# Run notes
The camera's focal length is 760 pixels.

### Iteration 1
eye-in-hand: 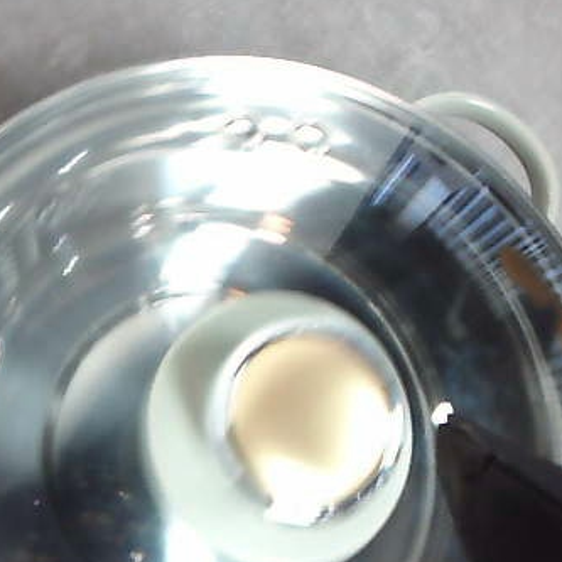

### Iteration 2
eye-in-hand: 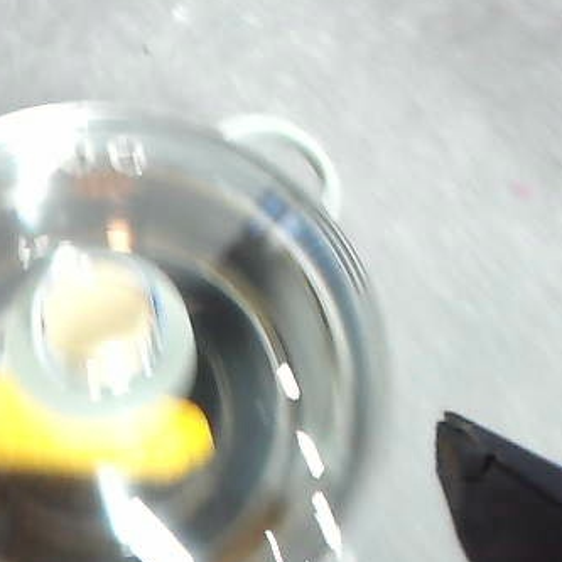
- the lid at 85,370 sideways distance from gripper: left 32 millimetres
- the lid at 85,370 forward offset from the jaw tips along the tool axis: 117 millimetres
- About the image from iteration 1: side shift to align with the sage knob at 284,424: right 24 millimetres
